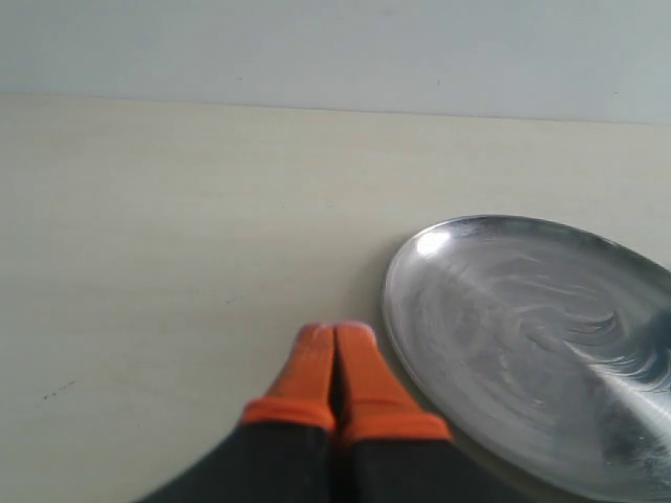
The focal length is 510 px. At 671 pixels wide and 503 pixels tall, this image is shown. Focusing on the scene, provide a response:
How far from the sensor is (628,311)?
0.391m

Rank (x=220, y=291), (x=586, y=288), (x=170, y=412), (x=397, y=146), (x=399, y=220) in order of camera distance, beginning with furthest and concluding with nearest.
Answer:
(x=397, y=146) → (x=399, y=220) → (x=586, y=288) → (x=220, y=291) → (x=170, y=412)

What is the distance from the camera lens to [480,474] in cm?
6.7

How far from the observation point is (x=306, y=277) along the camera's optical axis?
0.394 m

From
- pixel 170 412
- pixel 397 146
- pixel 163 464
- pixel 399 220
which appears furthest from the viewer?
pixel 397 146

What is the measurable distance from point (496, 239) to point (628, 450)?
7.58 inches

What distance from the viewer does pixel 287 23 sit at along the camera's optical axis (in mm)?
595

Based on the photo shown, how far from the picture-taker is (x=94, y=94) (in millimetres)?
628

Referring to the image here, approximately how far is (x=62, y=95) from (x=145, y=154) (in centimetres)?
18.6

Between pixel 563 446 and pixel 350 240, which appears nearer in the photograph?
pixel 563 446

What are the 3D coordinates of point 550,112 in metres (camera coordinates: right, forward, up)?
(0.291, 0.696, 0.155)

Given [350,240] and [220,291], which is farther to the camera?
[350,240]

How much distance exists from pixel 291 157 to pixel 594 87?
41.9cm

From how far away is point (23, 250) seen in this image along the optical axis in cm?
39.1

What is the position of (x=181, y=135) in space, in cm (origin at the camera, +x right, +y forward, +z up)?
(-16.6, 56.8, 10.2)

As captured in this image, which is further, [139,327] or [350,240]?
[350,240]

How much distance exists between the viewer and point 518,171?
1.866 feet

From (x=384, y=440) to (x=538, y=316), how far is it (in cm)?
33.8

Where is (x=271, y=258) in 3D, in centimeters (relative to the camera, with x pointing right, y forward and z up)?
(-4.9, 40.9, -2.4)

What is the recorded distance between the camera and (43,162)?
19.51 inches

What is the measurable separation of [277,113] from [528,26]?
31.9 cm

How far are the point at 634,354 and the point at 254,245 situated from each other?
0.287 metres

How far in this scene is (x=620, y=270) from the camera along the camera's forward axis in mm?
423
